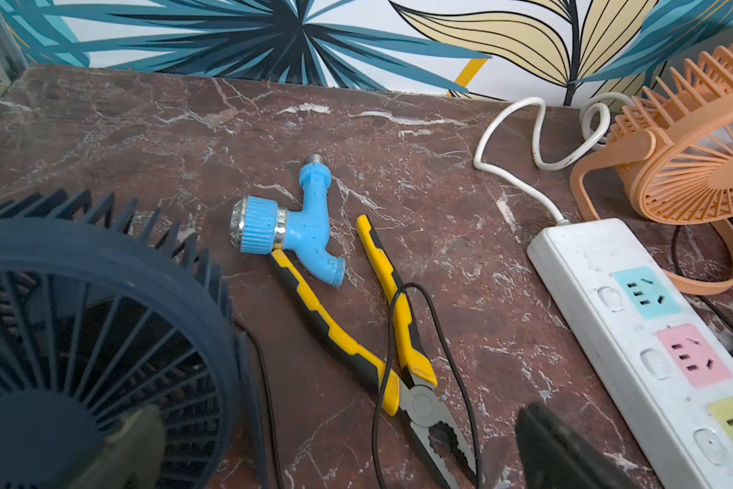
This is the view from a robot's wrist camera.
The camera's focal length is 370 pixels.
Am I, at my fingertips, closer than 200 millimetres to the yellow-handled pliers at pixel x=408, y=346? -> Yes
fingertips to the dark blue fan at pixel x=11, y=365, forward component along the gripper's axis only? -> Approximately 21 millimetres
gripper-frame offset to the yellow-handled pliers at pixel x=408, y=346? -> Right 45 millimetres; down 89 millimetres; forward 108 millimetres
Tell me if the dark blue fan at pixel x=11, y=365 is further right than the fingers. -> No
